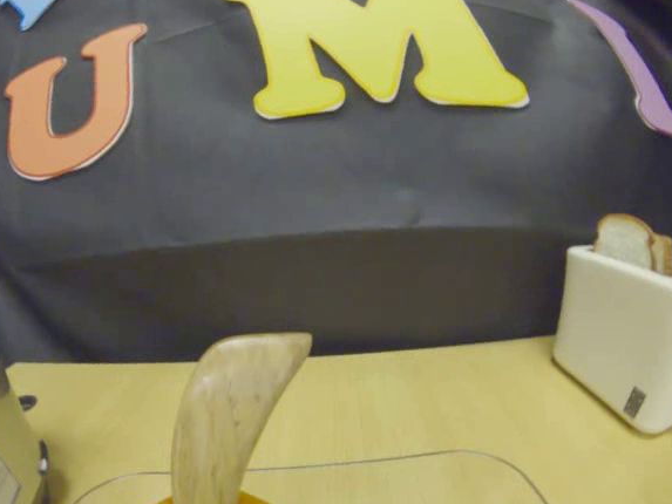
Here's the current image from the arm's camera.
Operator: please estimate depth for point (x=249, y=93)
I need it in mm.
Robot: 524 mm
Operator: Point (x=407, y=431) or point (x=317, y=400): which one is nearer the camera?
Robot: point (x=407, y=431)
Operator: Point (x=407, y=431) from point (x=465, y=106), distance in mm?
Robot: 471 mm
